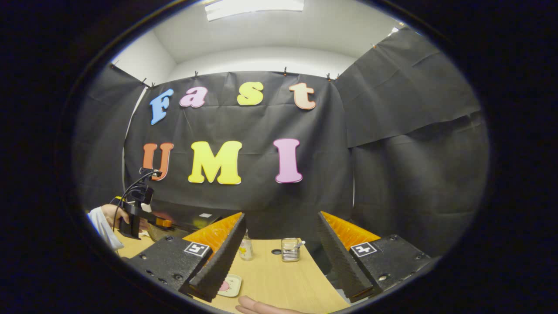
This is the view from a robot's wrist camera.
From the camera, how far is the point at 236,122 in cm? 87.8
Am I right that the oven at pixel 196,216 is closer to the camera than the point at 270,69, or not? Yes
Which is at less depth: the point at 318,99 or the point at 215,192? point at 215,192
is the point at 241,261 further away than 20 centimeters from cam Yes
